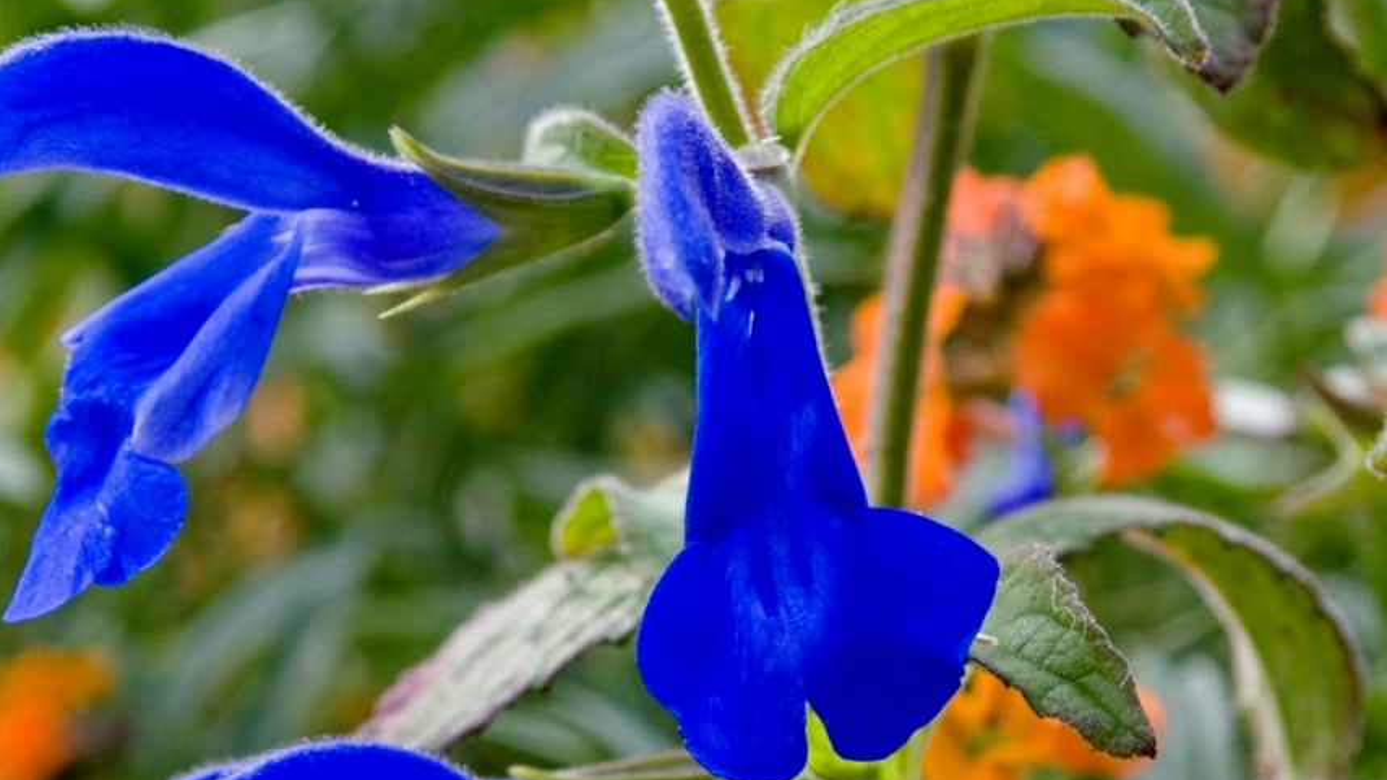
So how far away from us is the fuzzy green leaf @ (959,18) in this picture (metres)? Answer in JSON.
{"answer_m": 0.223}
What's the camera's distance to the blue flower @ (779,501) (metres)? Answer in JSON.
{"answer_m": 0.201}
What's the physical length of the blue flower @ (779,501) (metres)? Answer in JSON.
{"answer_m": 0.041}
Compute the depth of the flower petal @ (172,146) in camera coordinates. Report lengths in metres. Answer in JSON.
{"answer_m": 0.235}
